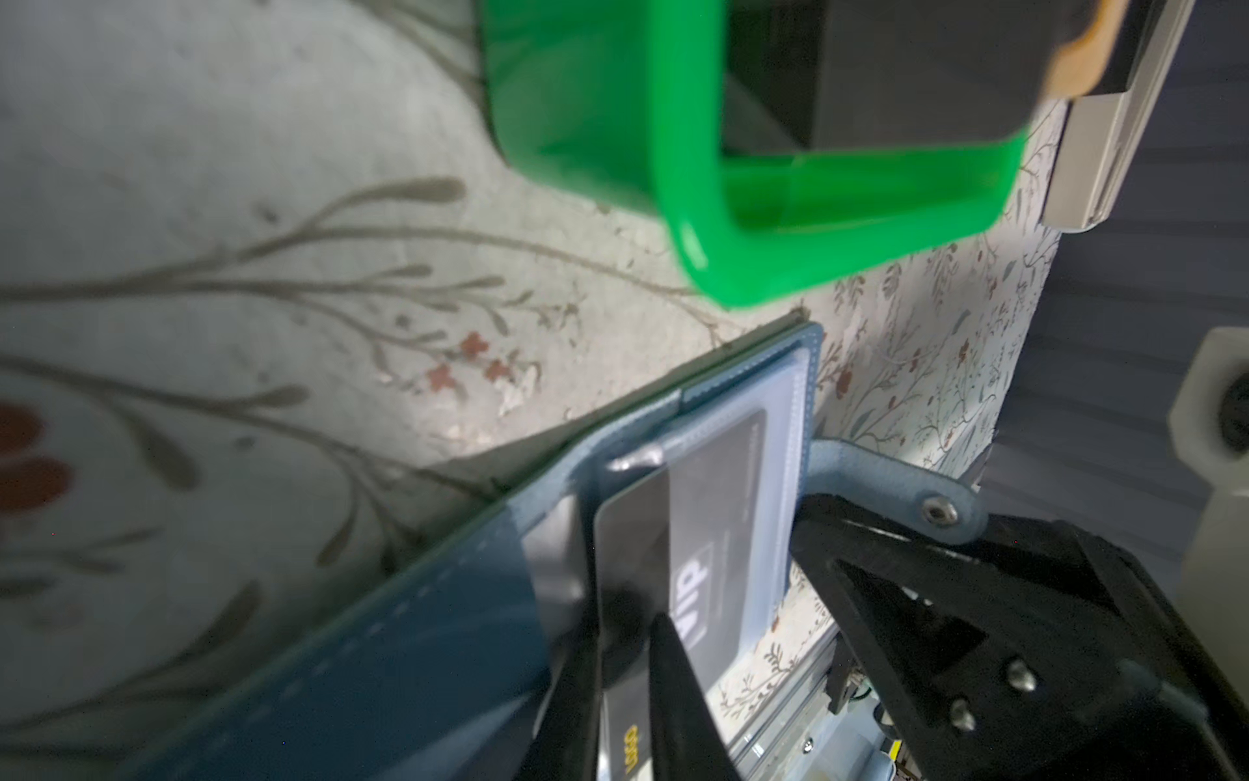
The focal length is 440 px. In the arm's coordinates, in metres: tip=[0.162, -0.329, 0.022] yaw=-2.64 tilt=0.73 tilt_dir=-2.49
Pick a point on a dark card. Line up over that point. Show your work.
Dark card: pixel (703, 541)
Spot straight below the gripper: (620, 644)
Offset right in the image ~ 0.026 m
Offset up in the image ~ 0.012 m
Image right, in the arm's axes = (cos(yaw), sin(yaw)) = (cos(-2.64), sin(-2.64)) = (-0.877, -0.481)
Image up, in the arm's axes = (-sin(yaw), cos(yaw)) = (0.481, -0.877)
Move = offset right * image right + offset up * image up = 0.026 * (-0.877, -0.481) + 0.012 * (0.481, -0.877) = (-0.017, -0.023) m
New position = tip + move = (0.162, -0.329) + (-0.017, -0.023) = (0.145, -0.352) m
Length of the move = sqrt((-0.017)**2 + (-0.023)**2) = 0.029 m
Lined up to begin with (within 0.02 m)? 0.029 >= 0.02, so no
